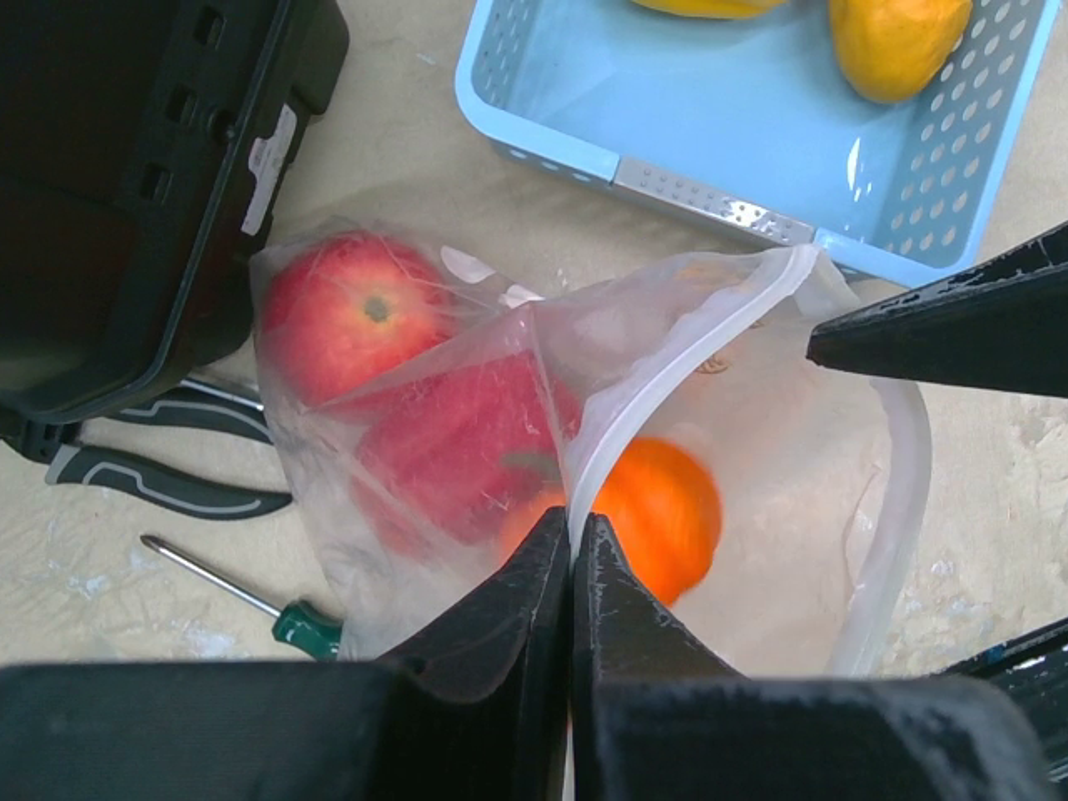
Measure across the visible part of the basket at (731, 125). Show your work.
True span ≈ 20.0 cm
Opposite edges: (501, 143), (1013, 143)
Span in the image = 1013 - 501 = 512 px
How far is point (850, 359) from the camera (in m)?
0.16
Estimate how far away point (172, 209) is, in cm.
21.4
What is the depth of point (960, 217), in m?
0.29
